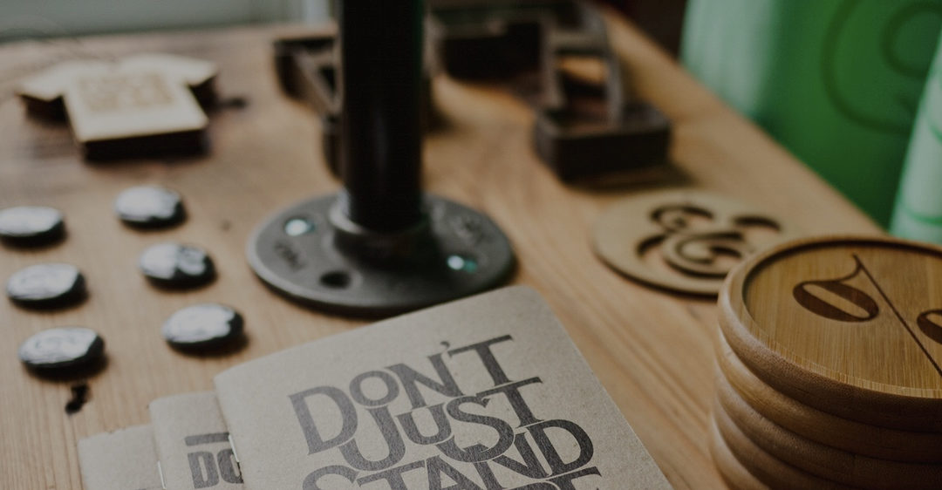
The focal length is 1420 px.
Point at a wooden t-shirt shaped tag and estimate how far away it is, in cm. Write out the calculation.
Location: (126, 103)
Endpoints: (21, 97), (208, 105)
Size in pixels = sqrt((208 - 21)**2 + (105 - 97)**2) = 187 px
Real size ~ 7.6 cm
Depth = focal length * real size / size in pixels = 1420 * 7.6 / 187 = 57.7 cm
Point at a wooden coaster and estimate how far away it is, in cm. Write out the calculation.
Location: (682, 238)
Endpoints: (593, 242), (793, 233)
Size in pixels = sqrt((793 - 593)**2 + (242 - 233)**2) = 200 px
Real size ~ 7.5 cm
Depth = focal length * real size / size in pixels = 1420 * 7.5 / 200 = 53.2 cm
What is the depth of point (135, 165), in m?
0.56
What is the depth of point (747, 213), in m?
0.54
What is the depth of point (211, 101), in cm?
62.0
